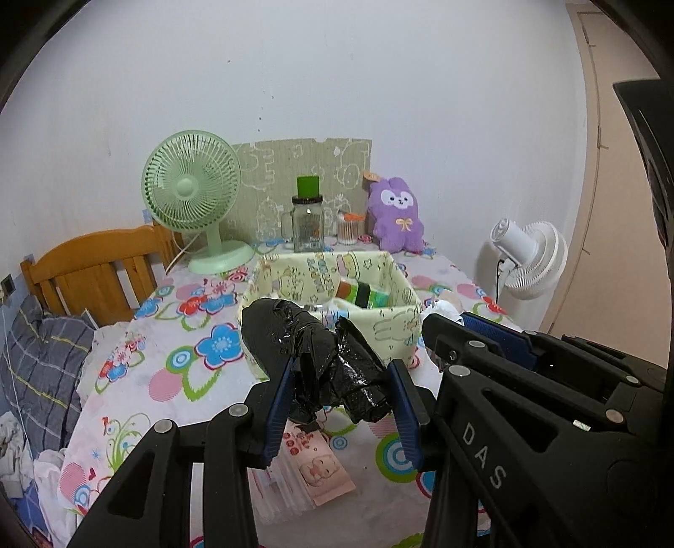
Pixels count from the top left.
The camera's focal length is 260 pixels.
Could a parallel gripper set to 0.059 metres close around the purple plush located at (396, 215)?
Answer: nope
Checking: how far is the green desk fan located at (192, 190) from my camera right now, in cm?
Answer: 40.1 centimetres
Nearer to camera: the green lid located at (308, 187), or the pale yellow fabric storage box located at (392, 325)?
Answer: the pale yellow fabric storage box
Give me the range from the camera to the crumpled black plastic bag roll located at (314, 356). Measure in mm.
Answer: 102 millimetres
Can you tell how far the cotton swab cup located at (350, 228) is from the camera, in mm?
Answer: 655 millimetres
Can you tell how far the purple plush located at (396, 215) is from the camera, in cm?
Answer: 61.5 centimetres
